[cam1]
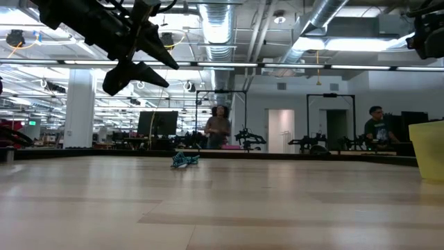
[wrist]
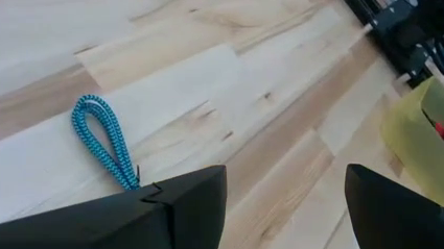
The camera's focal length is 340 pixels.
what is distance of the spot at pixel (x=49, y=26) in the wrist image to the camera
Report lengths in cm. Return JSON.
{"value_cm": 27.0}
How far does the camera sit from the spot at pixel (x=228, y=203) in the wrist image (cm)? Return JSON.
{"value_cm": 28.2}
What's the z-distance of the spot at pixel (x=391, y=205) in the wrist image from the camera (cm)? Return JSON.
{"value_cm": 7.2}
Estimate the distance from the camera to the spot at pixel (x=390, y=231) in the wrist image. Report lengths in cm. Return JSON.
{"value_cm": 7.3}
